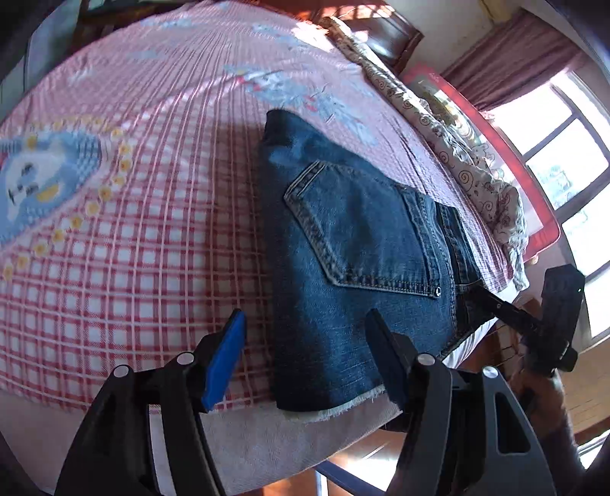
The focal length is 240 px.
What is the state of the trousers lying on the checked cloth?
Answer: The trousers are folded.
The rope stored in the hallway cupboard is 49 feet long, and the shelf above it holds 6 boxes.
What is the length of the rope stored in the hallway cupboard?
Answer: 49 feet
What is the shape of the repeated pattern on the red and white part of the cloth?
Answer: Small squares in a grid
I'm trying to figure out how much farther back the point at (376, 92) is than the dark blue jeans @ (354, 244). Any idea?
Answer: 0.585m
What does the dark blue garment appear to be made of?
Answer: The garment appears to be made of denim.
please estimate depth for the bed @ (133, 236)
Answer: 0.107m
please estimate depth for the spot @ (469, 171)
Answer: 0.643m
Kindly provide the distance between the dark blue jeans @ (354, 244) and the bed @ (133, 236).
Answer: 0.136m
